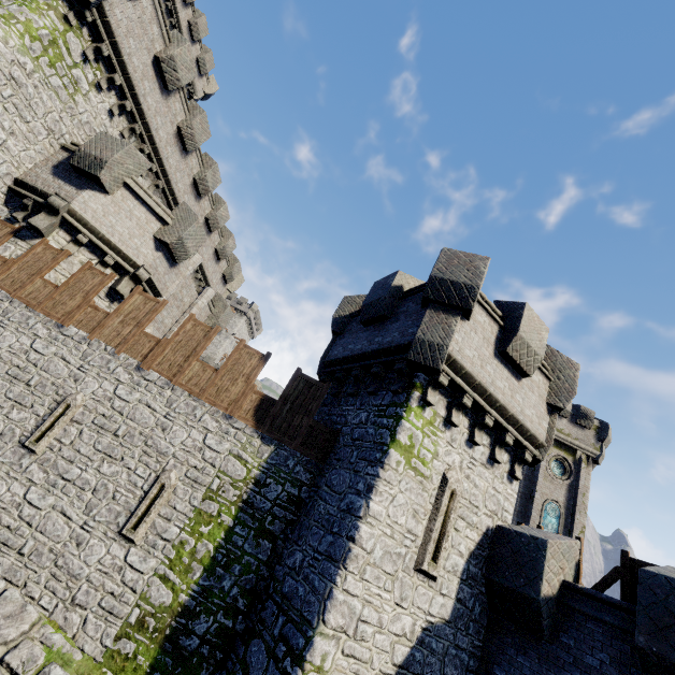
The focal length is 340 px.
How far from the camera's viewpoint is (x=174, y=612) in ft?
25.6

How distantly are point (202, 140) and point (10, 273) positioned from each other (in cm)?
1183

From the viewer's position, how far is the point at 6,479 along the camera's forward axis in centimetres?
861

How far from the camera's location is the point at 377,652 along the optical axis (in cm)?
680

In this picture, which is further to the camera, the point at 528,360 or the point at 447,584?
the point at 528,360

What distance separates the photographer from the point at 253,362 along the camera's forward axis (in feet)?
34.9

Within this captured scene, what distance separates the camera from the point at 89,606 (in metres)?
7.69

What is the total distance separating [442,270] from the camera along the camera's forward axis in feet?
31.1

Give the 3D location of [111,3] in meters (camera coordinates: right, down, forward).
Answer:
(-8.07, -11.93, 12.26)

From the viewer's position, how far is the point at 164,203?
1939cm

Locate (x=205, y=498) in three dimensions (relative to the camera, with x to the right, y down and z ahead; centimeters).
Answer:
(-337, 413, 887)

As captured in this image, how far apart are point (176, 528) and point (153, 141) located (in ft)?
55.2

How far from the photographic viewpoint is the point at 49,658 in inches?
281

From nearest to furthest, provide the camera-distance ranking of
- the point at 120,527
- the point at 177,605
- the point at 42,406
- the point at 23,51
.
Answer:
the point at 177,605
the point at 120,527
the point at 42,406
the point at 23,51

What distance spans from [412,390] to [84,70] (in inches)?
649

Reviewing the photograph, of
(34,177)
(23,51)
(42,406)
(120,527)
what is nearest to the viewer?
(120,527)

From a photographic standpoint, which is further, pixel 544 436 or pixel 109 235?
pixel 109 235

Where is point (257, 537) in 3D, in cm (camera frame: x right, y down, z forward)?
(-198, 499, 859)

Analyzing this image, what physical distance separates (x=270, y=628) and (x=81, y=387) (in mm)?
7904

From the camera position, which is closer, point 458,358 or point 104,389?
point 458,358

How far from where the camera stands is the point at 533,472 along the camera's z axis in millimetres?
29604

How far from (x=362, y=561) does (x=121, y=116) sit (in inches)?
744

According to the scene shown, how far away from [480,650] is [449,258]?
9816 mm
